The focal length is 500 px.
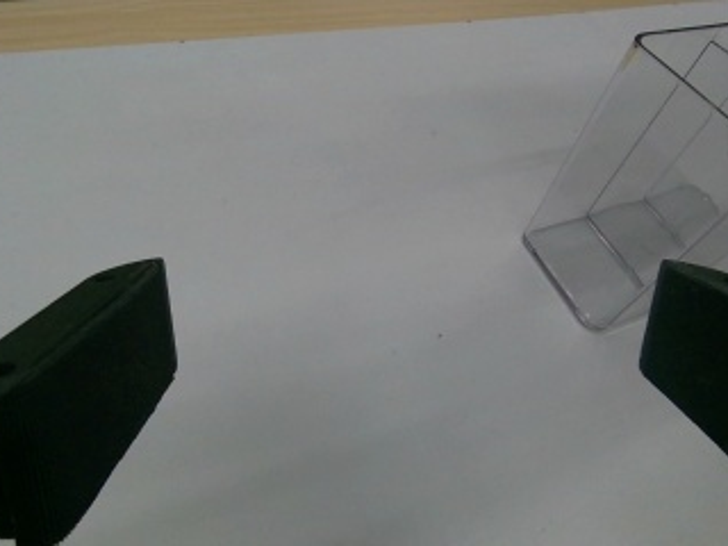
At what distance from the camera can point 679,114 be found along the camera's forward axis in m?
0.150

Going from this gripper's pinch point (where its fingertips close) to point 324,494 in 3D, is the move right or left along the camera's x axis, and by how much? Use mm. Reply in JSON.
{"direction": "left", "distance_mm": 25}

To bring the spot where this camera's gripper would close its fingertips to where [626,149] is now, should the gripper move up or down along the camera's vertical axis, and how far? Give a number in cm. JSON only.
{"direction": "up", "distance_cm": 5.1}

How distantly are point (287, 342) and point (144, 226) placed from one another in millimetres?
85

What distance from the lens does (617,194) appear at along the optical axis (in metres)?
0.181

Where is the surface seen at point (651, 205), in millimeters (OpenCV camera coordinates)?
(100, -23, 169)

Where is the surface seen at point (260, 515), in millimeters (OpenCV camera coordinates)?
(-33, 77, 158)

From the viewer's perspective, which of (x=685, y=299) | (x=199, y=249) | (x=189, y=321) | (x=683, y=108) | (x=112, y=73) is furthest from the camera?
(x=112, y=73)

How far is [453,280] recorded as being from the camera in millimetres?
221

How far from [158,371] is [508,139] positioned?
0.252 metres

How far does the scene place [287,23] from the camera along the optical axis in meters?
0.360

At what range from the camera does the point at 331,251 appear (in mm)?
222

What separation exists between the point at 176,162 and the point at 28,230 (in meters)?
0.070

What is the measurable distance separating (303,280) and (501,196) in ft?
0.378

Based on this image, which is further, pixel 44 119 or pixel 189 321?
pixel 44 119

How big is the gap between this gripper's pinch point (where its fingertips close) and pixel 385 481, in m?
0.084

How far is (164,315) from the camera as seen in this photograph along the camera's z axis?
8.2 centimetres

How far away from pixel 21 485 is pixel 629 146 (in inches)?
7.36

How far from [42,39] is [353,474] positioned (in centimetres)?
33.2

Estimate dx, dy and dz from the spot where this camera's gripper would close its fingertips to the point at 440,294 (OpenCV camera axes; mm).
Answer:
(21, 2, 102)

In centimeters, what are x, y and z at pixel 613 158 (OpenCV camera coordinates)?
(9.1, -4.2, 17.8)

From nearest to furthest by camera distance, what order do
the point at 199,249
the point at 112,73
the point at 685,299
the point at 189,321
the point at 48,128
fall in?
the point at 685,299 → the point at 189,321 → the point at 199,249 → the point at 48,128 → the point at 112,73

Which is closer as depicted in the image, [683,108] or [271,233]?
[683,108]

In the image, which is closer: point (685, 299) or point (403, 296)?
point (685, 299)

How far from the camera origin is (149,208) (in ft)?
0.736

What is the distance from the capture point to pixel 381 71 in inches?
12.07

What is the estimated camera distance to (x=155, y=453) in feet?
0.541
